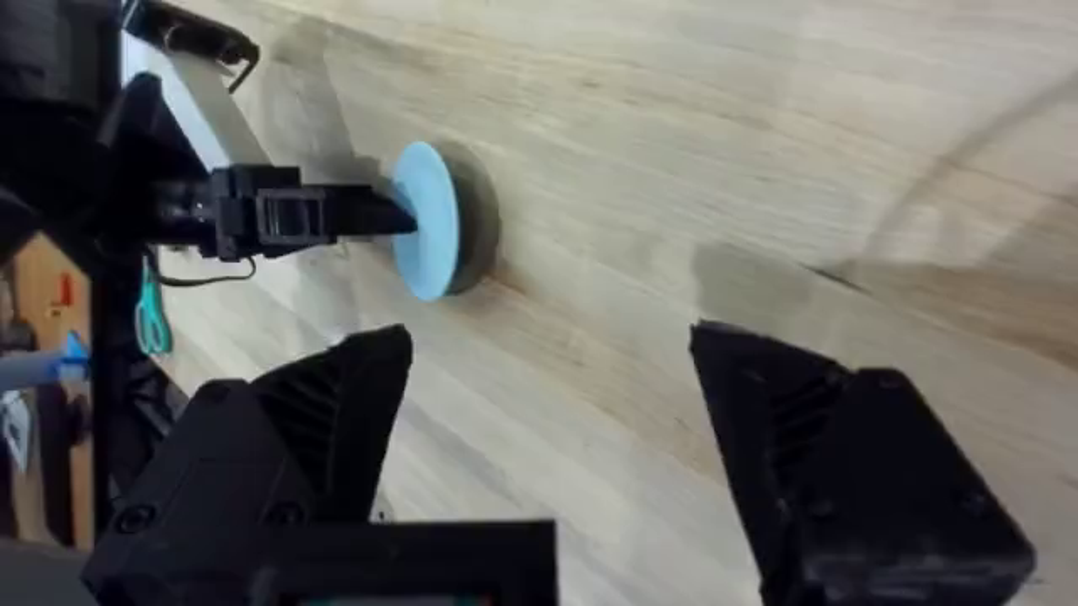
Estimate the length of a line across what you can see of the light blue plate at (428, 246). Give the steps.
Actual size ≈ 11.3 cm
Edge pixels: (426, 143), (426, 300)
Size in the image = 300 − 143 = 157 px
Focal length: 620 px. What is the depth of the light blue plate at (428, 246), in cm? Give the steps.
Depth = focal length × actual size / size in the image = 620 × 11.3 / 157 = 44.6 cm
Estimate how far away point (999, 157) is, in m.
0.255
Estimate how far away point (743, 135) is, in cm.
31.8
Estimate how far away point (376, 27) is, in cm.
47.7
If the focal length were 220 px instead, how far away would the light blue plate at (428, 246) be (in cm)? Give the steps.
Depth = focal length × actual size / size in the image = 220 × 11.3 / 157 = 15.8 cm
